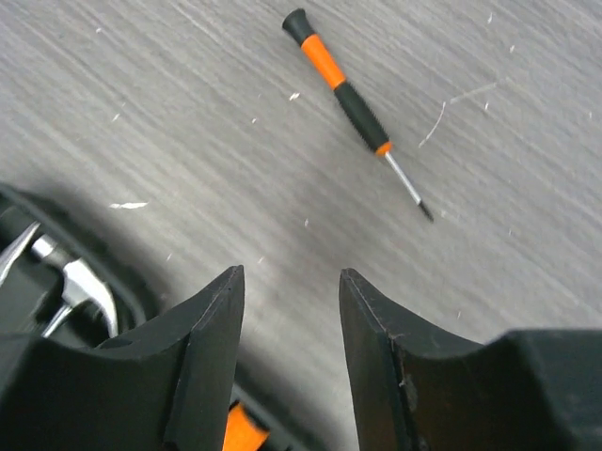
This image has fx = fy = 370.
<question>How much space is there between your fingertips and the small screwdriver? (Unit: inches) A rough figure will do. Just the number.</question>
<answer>6</answer>
